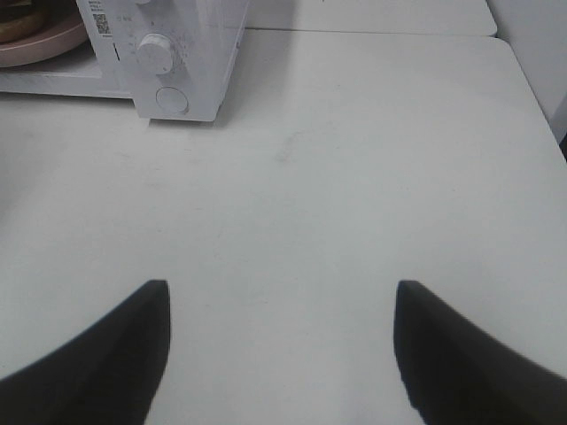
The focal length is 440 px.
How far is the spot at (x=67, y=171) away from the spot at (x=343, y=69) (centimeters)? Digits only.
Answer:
37.9
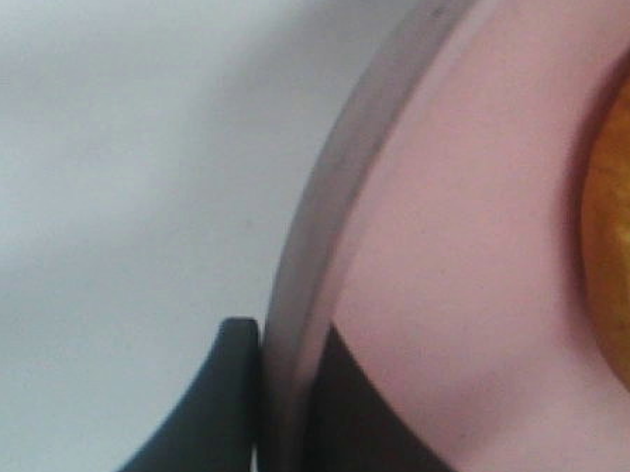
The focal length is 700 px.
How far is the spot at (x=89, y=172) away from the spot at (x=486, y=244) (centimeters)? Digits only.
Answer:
12.3
